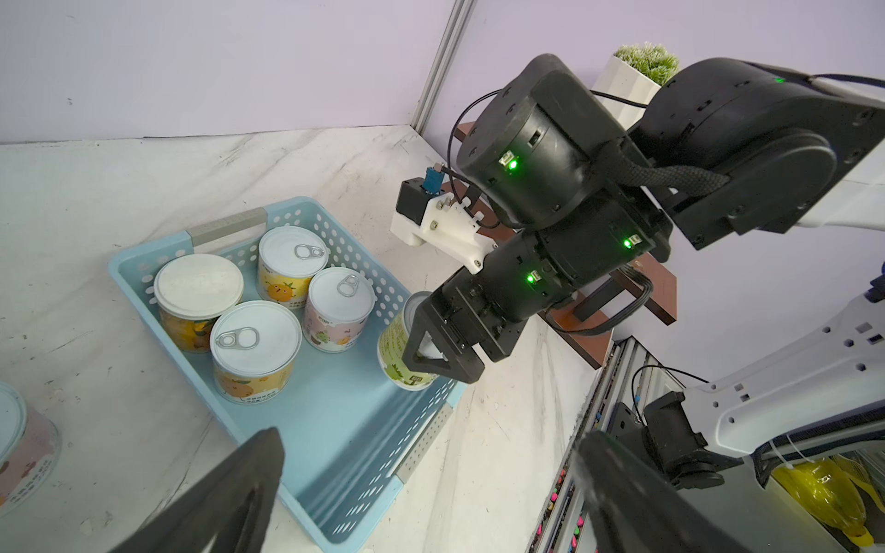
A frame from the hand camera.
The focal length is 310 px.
The off-center distance of the pink-labelled tin @ (339, 294) from the gripper centerline is 110 millimeters left.
Ignoring sideways offset, the pink-labelled tin @ (339, 294) is ahead of the fingertips along the gripper's pointing direction by 247 millimeters.
